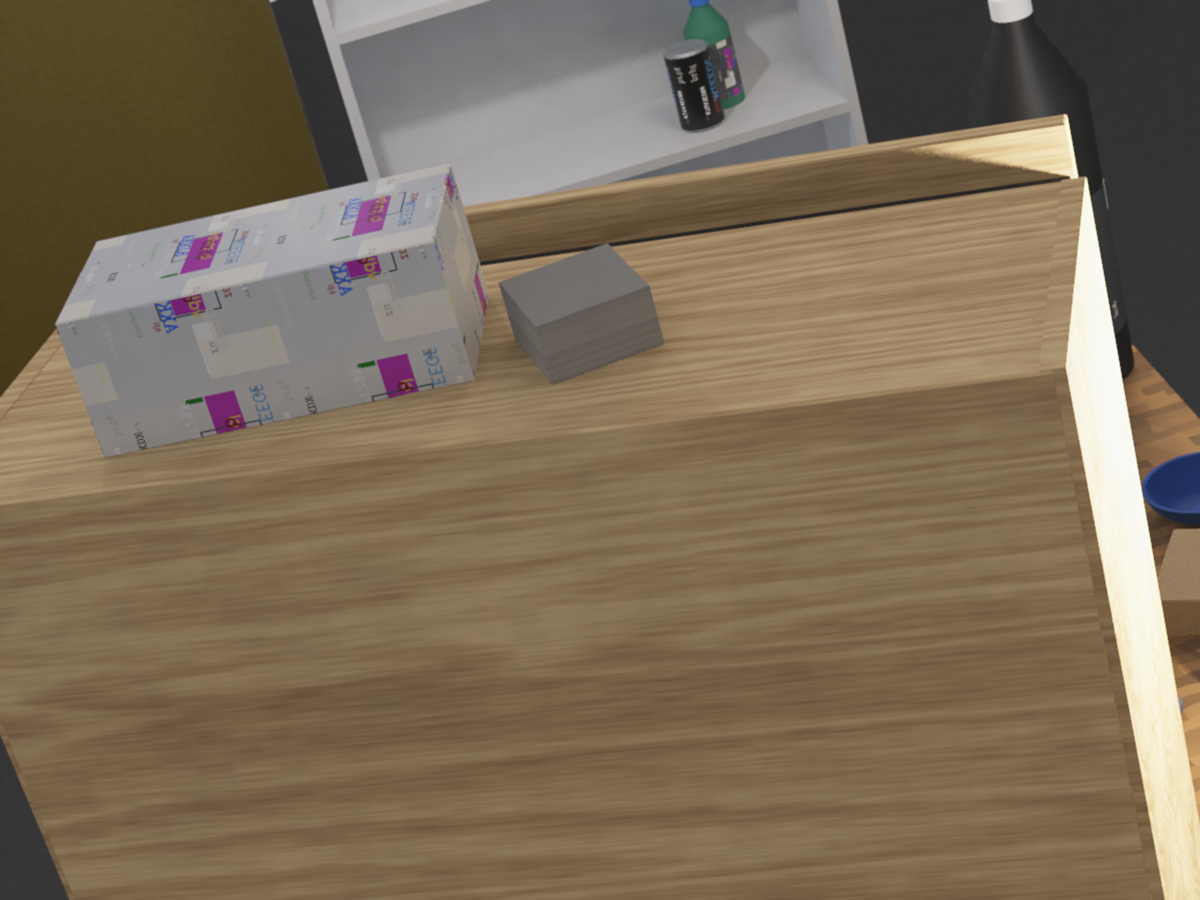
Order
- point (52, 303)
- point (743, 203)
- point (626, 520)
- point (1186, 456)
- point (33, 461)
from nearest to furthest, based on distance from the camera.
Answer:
point (626, 520) → point (33, 461) → point (743, 203) → point (1186, 456) → point (52, 303)

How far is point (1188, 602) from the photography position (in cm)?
169.0

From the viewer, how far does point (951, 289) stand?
3.633 ft

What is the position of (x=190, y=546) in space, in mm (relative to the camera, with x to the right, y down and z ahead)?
(-176, 41, 1142)

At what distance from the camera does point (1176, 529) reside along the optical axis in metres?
1.767

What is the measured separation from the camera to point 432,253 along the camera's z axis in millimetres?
1116

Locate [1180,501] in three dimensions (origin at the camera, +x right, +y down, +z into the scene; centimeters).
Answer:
(40.3, 3.6, 184.3)

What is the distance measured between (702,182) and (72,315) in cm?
33.9

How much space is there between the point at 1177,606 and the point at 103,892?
2.478 feet

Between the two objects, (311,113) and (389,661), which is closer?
(389,661)

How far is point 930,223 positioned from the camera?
3.843 feet

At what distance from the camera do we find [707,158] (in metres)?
4.082

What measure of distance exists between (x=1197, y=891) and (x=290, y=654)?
1.500 ft

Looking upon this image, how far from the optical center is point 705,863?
1.172m

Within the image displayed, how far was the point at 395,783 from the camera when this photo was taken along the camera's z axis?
118.4cm

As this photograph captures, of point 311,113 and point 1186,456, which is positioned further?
point 311,113

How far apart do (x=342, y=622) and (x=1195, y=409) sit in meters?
2.477
